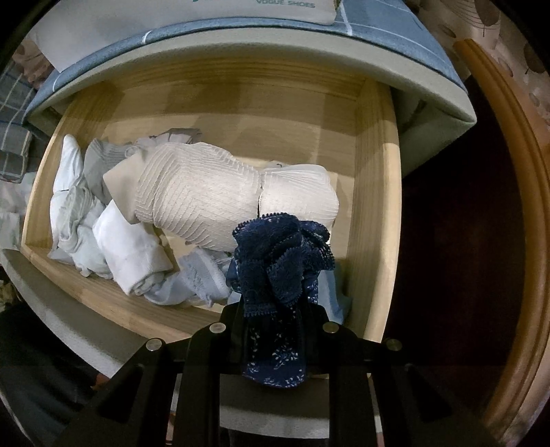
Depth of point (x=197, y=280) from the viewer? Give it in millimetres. 155 millimetres.
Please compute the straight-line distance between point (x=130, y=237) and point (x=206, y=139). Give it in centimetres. 13.4 centimetres.
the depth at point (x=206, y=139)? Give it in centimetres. 21.4 centimetres.
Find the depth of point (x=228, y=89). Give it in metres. 0.224 metres.
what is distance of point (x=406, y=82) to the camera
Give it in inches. 3.0 inches.
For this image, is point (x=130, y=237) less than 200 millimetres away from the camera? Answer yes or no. Yes.
